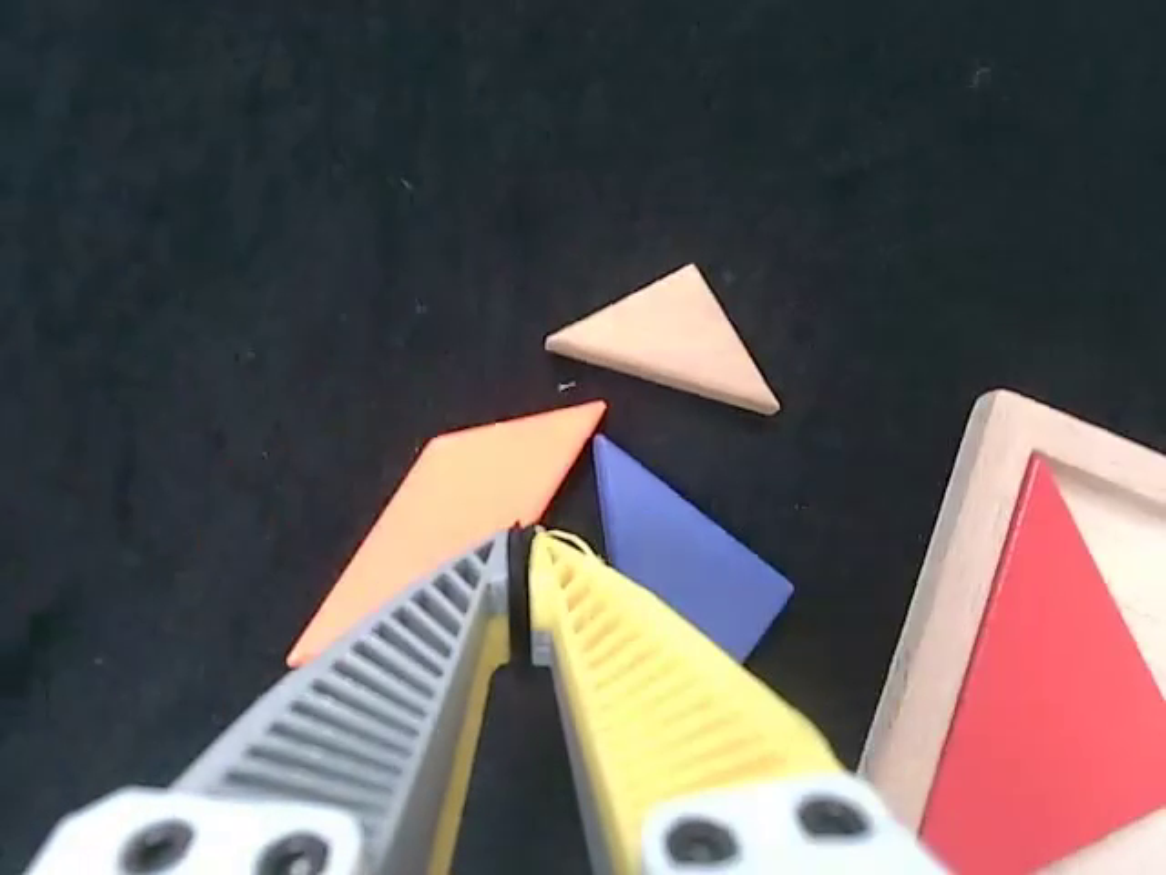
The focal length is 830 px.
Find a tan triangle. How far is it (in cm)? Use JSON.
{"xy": [673, 345], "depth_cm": 16.5}
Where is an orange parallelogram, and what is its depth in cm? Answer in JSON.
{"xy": [450, 522], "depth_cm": 15.2}
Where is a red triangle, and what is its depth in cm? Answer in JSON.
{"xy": [1048, 691], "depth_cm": 15.6}
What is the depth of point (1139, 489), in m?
0.169
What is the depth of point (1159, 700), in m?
0.157
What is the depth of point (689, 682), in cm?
9.5
